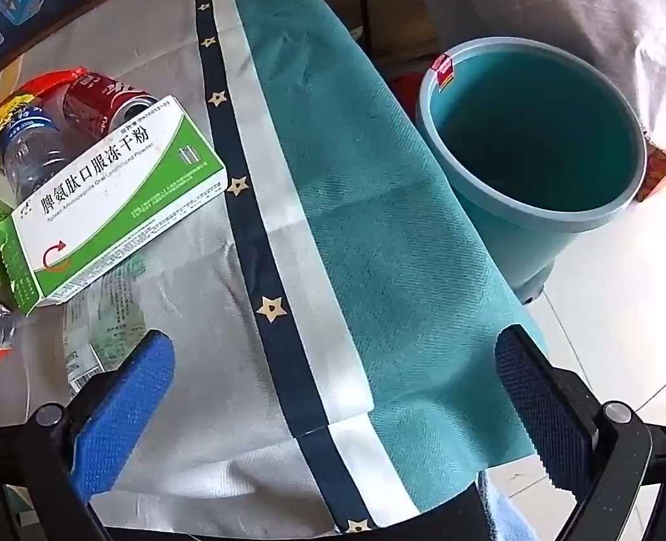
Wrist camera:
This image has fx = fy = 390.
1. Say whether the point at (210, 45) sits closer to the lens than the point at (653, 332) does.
yes
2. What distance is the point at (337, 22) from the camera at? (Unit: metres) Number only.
0.309
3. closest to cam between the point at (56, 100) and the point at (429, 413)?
point at (429, 413)
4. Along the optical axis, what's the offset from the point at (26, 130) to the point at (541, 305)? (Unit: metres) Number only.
0.422
